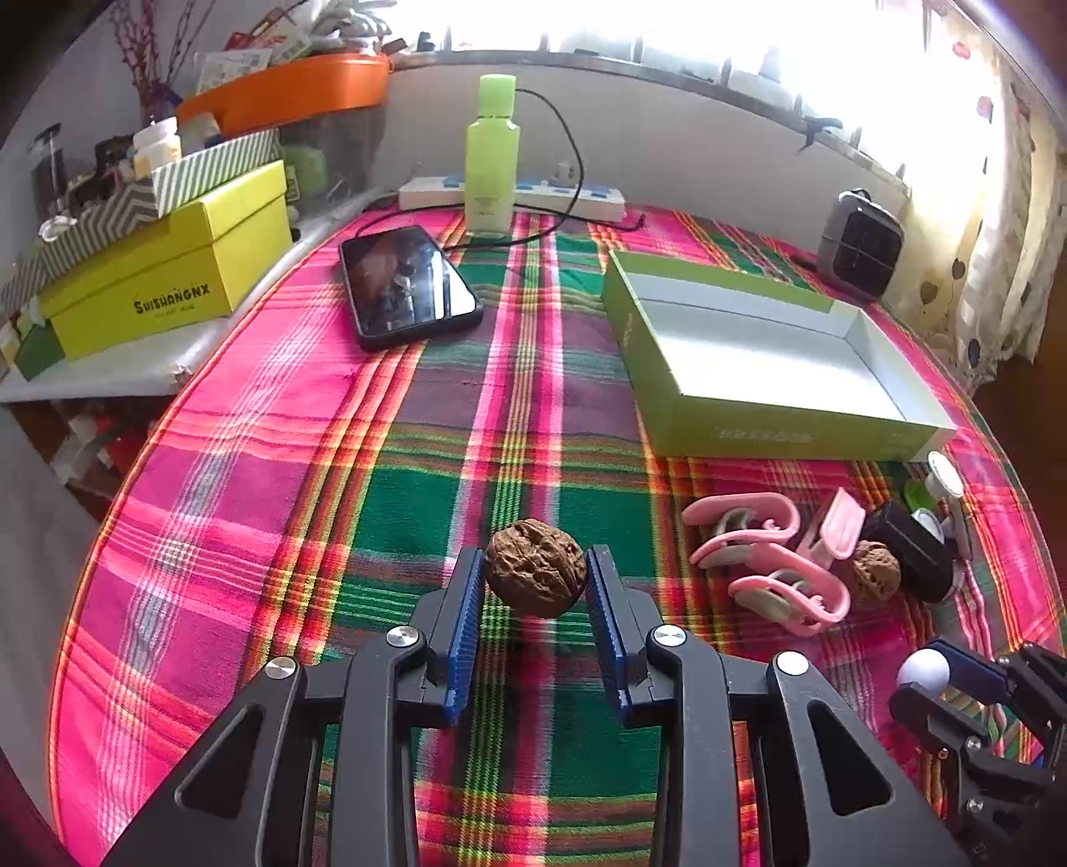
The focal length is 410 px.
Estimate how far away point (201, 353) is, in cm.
20.8
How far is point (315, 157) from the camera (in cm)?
34.3
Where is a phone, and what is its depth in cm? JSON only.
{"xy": [409, 286], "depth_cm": 23.7}
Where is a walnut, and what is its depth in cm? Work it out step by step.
Position in the image: (535, 577)
Endpoints: (485, 568), (587, 568)
Size in pixels = 587 - 485 = 102 px
Actual size ≈ 2.8 cm
Depth = focal length * actual size / size in pixels = 410 * 2.8 / 102 = 11.3 cm
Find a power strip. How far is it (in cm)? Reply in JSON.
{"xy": [567, 193], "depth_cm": 39.0}
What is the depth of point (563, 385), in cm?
19.8
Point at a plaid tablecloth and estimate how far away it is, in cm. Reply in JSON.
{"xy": [279, 467], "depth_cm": 15.5}
